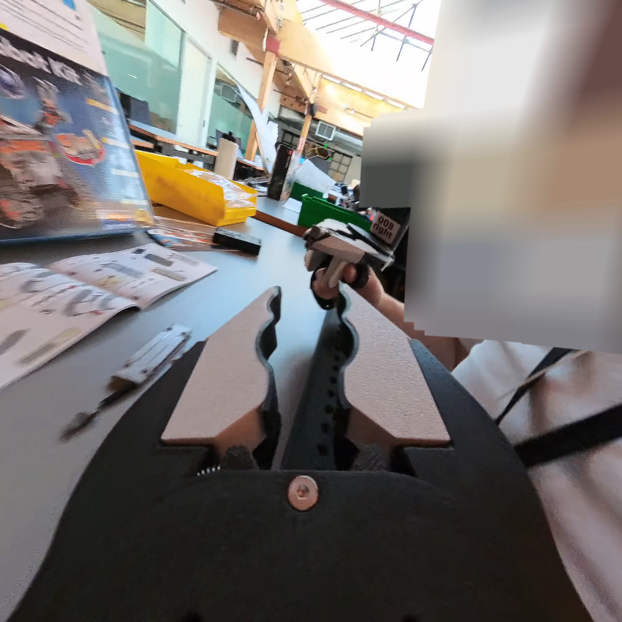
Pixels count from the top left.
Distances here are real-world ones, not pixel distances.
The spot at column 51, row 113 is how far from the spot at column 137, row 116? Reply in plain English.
Just about 340.1 cm.
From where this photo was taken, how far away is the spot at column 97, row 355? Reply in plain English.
Roughly 23.2 cm.
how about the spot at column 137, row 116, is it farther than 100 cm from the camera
Yes.
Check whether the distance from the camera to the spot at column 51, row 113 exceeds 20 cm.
Yes.
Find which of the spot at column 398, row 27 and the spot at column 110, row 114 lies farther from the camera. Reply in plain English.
The spot at column 398, row 27 is deeper.
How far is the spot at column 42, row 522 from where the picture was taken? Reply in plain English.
That's 13.5 cm.
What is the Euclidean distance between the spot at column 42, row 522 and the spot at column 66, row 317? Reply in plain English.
Estimated: 17.2 cm.
